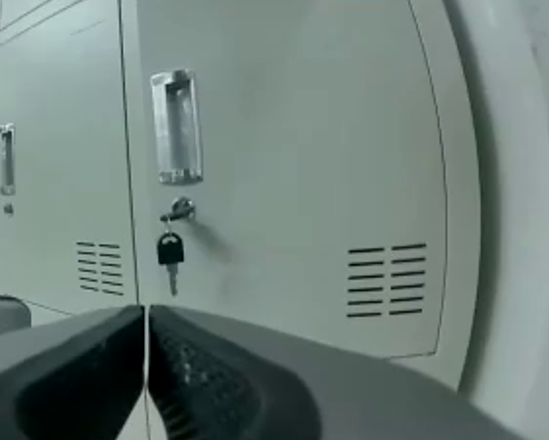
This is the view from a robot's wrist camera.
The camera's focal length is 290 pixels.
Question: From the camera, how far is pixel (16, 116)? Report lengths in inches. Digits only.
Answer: 10.8

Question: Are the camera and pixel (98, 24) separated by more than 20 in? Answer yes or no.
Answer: no

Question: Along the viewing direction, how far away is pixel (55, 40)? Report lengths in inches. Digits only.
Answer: 9.9

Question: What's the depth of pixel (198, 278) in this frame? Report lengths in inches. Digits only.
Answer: 10.5

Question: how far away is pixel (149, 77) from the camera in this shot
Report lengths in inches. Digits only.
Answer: 9.7

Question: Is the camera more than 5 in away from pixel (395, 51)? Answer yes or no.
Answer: yes

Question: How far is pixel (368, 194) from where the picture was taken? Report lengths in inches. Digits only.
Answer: 9.8

